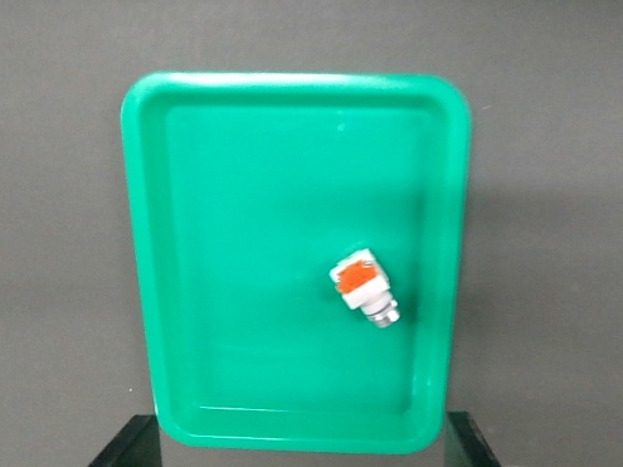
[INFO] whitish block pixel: (361, 286)
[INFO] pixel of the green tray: (155, 268)
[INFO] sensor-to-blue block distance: not in this picture
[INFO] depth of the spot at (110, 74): 398 millimetres
